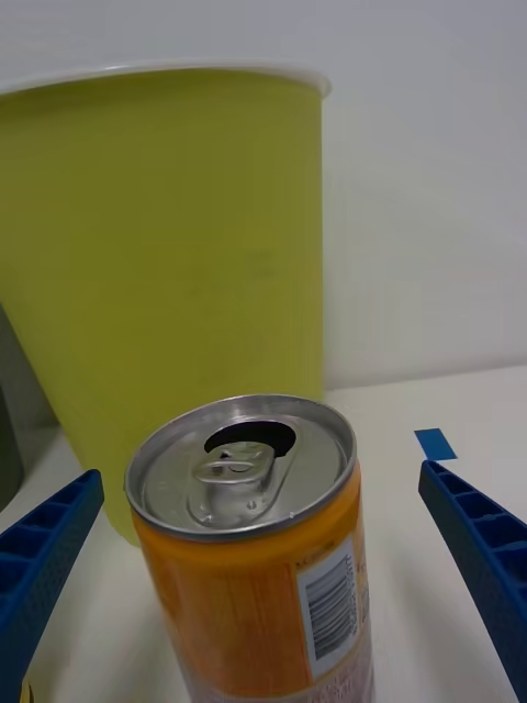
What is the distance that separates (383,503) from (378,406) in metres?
0.116

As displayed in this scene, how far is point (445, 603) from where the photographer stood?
0.194 meters

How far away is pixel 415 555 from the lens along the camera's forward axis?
220 millimetres

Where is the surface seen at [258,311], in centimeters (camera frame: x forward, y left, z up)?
(19.8, 0.2, 1.9)

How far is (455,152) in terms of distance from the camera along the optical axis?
32.9 centimetres

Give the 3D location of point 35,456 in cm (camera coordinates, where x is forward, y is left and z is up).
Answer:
(36.6, 19.4, -8.9)

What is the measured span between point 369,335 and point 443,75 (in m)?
0.205

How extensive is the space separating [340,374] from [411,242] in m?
0.131

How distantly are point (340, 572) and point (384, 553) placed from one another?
0.161m

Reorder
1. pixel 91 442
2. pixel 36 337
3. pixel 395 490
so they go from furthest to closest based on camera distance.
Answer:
pixel 395 490 → pixel 91 442 → pixel 36 337

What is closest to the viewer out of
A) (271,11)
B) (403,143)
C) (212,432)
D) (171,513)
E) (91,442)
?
(171,513)

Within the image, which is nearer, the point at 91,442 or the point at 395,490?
the point at 91,442

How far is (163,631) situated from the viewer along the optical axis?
201 millimetres

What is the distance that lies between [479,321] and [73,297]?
0.342m

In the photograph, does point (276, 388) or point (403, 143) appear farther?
point (403, 143)

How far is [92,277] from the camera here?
0.173 meters

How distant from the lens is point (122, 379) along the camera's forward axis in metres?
0.195

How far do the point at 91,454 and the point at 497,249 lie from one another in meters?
0.347

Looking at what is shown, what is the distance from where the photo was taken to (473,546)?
0.107m

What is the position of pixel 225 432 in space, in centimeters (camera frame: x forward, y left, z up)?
(10.9, 0.9, -2.0)

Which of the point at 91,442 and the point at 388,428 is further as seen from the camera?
the point at 388,428

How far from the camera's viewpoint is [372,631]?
0.614 feet

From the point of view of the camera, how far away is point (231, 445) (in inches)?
3.94
